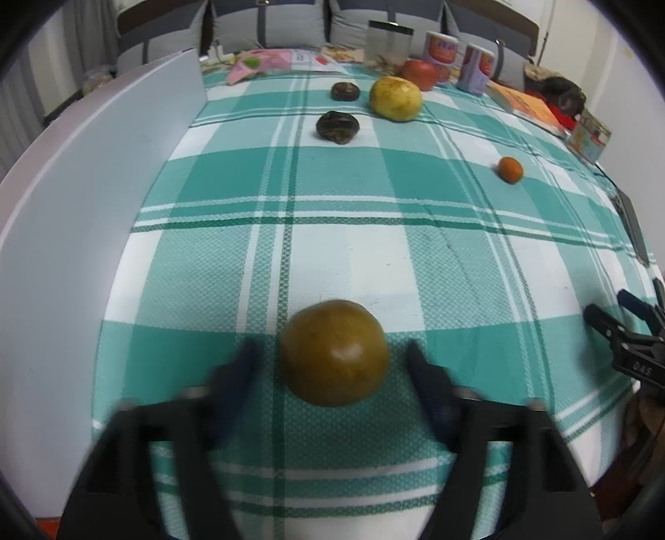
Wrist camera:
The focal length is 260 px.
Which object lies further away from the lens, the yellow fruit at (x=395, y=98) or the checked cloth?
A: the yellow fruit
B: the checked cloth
A

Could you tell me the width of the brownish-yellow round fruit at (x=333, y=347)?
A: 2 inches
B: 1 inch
A

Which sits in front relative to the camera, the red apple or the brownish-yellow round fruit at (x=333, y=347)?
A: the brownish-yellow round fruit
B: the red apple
A

